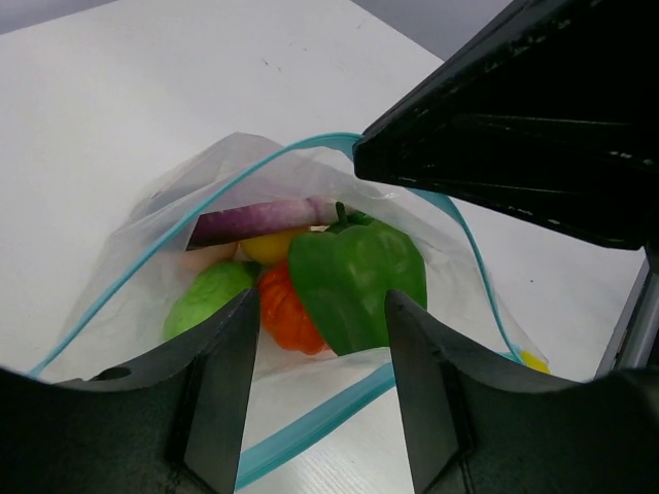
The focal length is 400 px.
Measured from the camera, the spot at pixel <235, 41> is 52.2 cm away.
Of the spot at pixel <41, 351> and the spot at pixel <165, 98>, the lower depth value goes to the spot at pixel <41, 351>.
The range from the camera to the spot at pixel <334, 97> is 50.0 cm.
The depth of the spot at pixel <541, 308> is 39.4 cm.
The distance between the camera and the spot at pixel <122, 161> comes out to 38.8 cm.
